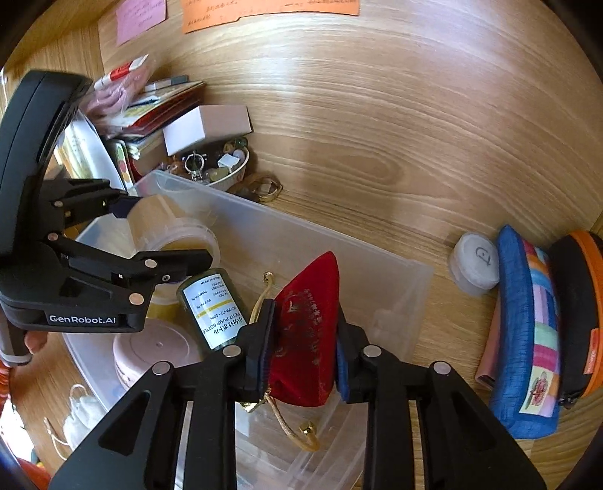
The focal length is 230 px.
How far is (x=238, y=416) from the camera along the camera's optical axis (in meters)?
0.130

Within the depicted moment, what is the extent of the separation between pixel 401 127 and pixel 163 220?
20.5 centimetres

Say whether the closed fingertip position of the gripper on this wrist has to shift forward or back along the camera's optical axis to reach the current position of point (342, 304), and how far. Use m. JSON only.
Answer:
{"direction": "forward", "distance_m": 0.053}

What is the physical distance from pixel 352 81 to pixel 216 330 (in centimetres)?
22.1

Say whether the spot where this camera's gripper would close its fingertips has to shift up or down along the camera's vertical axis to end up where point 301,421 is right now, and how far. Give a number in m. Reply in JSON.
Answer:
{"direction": "down", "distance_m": 0.082}

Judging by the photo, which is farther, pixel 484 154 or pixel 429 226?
pixel 429 226

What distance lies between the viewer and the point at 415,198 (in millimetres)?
215

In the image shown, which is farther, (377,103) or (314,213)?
(314,213)

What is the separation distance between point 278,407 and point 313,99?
0.859ft

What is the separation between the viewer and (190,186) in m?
0.173

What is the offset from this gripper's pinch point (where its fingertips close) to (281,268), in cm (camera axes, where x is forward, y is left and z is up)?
(6.3, 1.5, 2.2)

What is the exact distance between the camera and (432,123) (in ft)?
0.513

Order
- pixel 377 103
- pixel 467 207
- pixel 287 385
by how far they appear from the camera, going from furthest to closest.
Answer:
pixel 467 207 > pixel 377 103 > pixel 287 385

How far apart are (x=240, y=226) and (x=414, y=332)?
14.1 cm

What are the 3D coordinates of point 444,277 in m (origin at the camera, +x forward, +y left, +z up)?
(0.203, -0.150, -0.027)

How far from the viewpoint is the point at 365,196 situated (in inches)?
9.52

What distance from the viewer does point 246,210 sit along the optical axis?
15.7 centimetres

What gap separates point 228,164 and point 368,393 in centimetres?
22.8

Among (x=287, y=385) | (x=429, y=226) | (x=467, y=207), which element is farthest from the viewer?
(x=429, y=226)

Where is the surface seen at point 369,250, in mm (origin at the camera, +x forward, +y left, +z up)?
(129, -41, 0)

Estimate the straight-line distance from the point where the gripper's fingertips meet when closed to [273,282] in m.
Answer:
0.072

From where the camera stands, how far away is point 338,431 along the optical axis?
0.124 metres

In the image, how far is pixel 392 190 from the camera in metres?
0.222

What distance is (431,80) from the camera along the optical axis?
0.129 m

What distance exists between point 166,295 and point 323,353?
0.116 meters

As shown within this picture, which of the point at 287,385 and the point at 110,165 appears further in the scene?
the point at 110,165

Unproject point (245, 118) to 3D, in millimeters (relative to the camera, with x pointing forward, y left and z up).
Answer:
(225, 58, 147)
